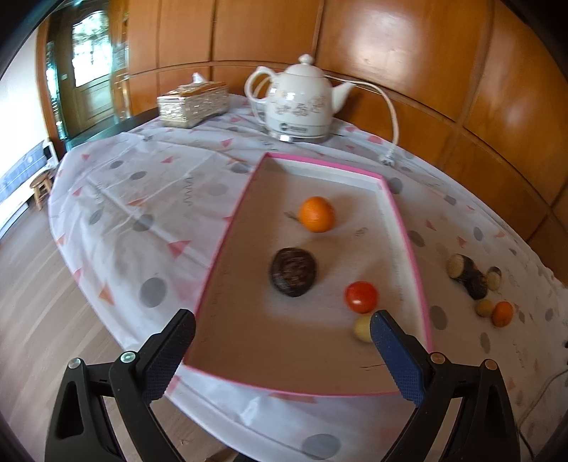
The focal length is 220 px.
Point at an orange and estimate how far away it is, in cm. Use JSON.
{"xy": [316, 214], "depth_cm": 22.1}
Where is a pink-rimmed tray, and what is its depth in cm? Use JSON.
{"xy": [261, 337], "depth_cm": 16.3}
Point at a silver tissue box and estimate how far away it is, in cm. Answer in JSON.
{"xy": [186, 106], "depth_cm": 40.9}
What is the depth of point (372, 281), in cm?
21.0
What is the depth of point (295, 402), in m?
0.135
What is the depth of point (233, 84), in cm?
55.6
